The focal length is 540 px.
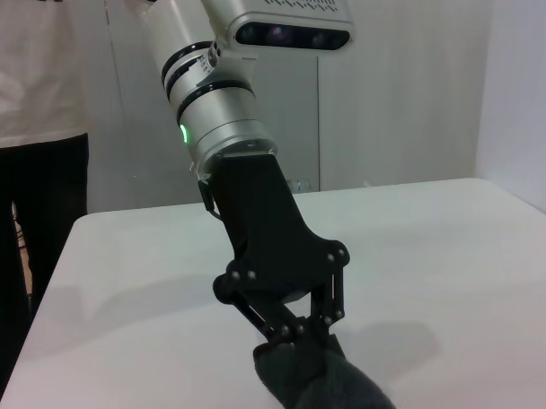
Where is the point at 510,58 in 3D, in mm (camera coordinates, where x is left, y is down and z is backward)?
(-311, -191, -720)

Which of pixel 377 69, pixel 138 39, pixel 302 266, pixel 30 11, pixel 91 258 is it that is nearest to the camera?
pixel 302 266

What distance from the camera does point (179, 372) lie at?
1.412 feet

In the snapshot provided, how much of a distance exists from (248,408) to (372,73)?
49.05 inches

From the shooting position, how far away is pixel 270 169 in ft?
1.218

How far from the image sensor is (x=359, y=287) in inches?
21.10

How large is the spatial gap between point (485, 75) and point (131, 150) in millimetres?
1427

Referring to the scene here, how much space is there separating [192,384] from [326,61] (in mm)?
1612

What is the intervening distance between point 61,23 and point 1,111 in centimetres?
20.5

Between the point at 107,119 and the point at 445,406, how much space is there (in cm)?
172.8

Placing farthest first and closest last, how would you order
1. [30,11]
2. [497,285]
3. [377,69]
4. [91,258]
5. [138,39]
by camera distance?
[138,39] > [377,69] > [30,11] > [91,258] > [497,285]

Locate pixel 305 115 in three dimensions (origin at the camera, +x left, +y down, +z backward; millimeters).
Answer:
(-122, -333, -2026)

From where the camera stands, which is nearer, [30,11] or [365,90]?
[30,11]

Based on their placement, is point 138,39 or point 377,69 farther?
point 138,39

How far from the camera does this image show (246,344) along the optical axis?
460 millimetres

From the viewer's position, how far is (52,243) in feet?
4.388

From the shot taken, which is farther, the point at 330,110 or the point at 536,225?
the point at 330,110

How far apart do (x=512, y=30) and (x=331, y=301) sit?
0.539 metres

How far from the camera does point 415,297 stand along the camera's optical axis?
517 mm

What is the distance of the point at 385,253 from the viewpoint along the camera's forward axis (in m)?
0.599

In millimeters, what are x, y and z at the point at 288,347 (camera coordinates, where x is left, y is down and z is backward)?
(-9, 81, -309)

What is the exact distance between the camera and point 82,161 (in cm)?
127.5

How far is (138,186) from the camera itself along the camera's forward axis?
79.06 inches
